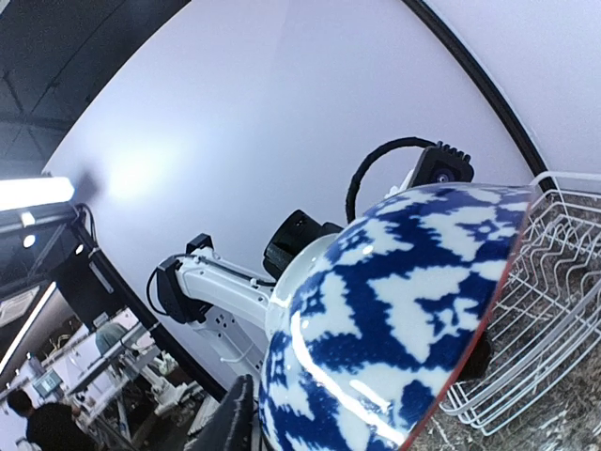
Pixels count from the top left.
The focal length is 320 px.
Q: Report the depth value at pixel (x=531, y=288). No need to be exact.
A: approximately 447 mm
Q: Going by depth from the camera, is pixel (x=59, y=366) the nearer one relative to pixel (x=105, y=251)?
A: no
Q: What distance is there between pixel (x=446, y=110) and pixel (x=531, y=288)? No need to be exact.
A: approximately 427 mm
